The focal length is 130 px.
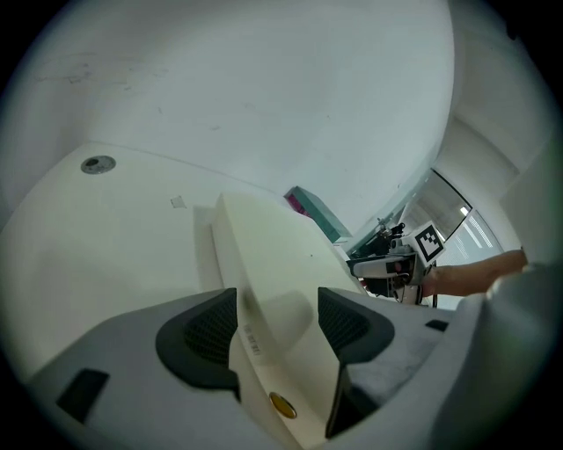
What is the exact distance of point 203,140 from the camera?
0.247 m

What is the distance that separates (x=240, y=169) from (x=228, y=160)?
4.4cm

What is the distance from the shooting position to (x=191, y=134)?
0.224 metres

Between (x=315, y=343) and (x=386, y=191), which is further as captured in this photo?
(x=386, y=191)

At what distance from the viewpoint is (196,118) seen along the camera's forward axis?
206 millimetres

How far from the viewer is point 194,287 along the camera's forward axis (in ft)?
0.417

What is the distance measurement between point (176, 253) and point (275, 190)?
1.247 feet

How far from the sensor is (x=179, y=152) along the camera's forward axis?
237 millimetres

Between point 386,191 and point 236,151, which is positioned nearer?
point 236,151

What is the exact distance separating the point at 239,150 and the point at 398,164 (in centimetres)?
113.6

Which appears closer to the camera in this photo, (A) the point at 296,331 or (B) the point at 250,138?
(A) the point at 296,331

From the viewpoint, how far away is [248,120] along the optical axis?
0.857 ft

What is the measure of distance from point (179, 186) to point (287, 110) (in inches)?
12.16

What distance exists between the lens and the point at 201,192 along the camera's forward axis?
0.780 feet

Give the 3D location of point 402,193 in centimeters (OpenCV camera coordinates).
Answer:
(155.8, -39.9, 134.8)

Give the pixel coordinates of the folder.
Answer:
(272, 255)

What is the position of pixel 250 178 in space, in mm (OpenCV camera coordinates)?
(-97, -139, 385)

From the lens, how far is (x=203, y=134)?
0.779 ft
